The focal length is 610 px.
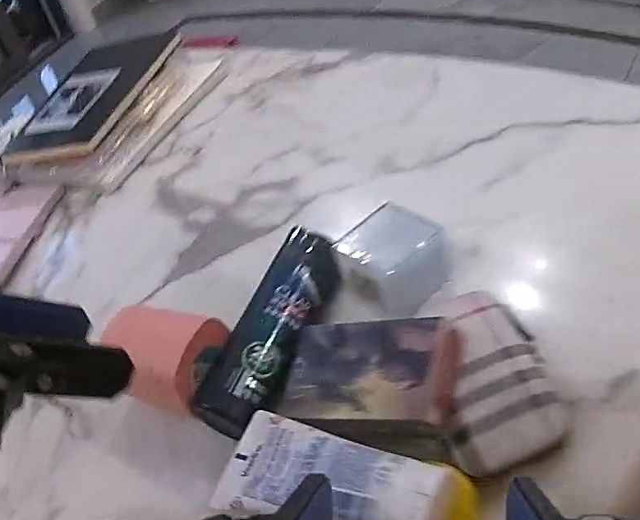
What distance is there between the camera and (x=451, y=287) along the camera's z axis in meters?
0.36

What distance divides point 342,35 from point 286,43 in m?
0.18

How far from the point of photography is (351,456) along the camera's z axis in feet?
0.83

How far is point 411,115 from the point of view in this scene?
1.669ft

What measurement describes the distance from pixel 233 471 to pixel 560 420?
0.16m

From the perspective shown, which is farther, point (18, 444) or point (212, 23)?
point (212, 23)

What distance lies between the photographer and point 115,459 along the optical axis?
0.35 m

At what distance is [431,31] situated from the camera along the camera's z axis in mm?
1522

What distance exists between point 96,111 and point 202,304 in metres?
0.30

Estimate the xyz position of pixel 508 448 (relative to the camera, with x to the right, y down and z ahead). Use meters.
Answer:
(0.083, 0.084, 0.256)

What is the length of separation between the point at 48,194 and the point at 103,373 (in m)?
0.47

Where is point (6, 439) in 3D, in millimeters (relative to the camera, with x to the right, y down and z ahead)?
(-234, 120, 392)

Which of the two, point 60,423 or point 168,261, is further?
point 168,261

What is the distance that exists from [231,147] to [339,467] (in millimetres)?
374

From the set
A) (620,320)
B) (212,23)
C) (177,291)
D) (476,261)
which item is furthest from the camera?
(212,23)

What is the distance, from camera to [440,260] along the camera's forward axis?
355 mm

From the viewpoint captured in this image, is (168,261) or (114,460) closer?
(114,460)

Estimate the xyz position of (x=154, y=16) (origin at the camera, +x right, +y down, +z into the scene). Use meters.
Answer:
(-0.711, -1.009, 2.343)

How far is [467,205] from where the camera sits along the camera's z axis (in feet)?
1.34

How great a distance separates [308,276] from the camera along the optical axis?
1.210 feet

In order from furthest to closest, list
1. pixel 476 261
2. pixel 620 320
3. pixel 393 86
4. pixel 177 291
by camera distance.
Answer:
1. pixel 393 86
2. pixel 177 291
3. pixel 476 261
4. pixel 620 320

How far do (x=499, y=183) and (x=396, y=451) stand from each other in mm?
220

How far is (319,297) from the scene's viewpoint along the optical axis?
371 millimetres
